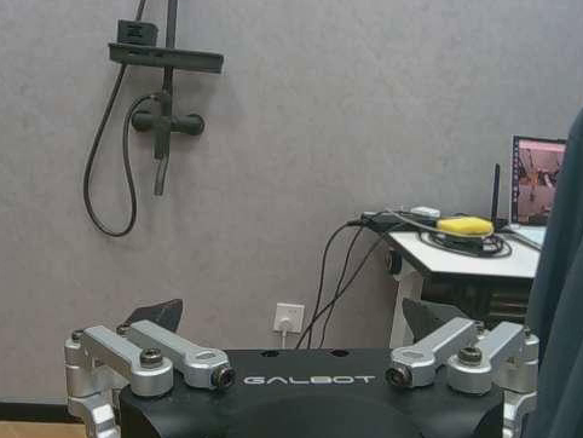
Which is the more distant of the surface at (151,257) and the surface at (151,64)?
the surface at (151,257)
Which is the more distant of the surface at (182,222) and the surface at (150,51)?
the surface at (182,222)
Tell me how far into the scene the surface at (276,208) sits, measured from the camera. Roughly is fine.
1.4m
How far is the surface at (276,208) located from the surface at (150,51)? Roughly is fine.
0.5m
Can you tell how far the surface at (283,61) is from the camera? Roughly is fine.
1.3m
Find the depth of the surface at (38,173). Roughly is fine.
1.3m
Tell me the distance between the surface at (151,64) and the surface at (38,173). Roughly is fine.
0.5m
